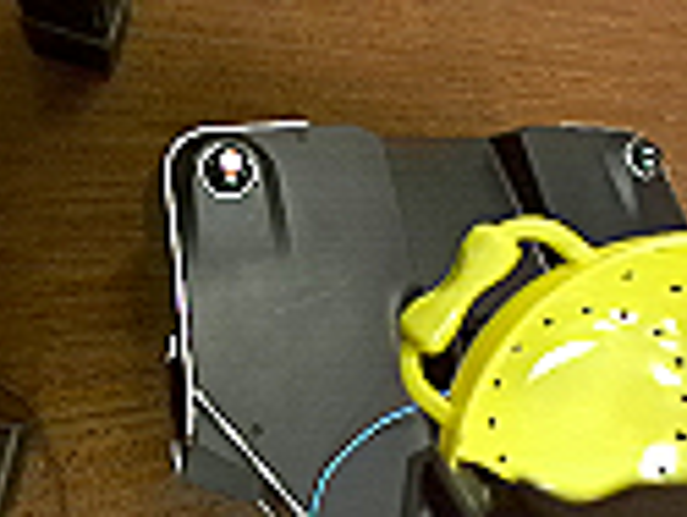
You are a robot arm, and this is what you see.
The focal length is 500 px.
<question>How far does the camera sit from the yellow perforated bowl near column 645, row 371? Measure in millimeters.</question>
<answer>Maybe 142 millimeters.</answer>
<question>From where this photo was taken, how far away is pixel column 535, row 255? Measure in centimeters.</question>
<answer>Estimated at 58.9 centimeters.</answer>
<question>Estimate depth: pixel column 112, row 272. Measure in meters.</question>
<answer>About 0.706 meters.</answer>
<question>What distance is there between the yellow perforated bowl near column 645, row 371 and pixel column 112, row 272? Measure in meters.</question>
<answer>Around 0.697 meters.</answer>
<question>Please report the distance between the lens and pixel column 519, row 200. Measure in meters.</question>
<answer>The depth is 0.622 meters.</answer>
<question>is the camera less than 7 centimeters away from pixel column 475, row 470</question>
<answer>no</answer>
